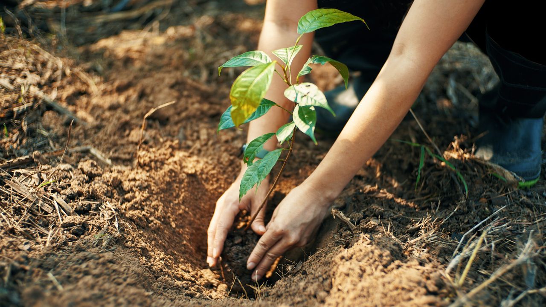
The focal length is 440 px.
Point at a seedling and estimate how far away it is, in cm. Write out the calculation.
Position in the image: (294, 92)
Endpoints: (247, 227), (319, 9)
Apparent size = sqrt((319 - 247)^2 + (227 - 9)^2) = 230 px
Actual size ≈ 33.0 cm
Distance from the camera = focal length * actual size / apparent size = 440 * 33.0 / 230 = 63.1 cm
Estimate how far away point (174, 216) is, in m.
0.86
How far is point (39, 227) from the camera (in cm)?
72.3
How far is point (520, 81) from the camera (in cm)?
82.8
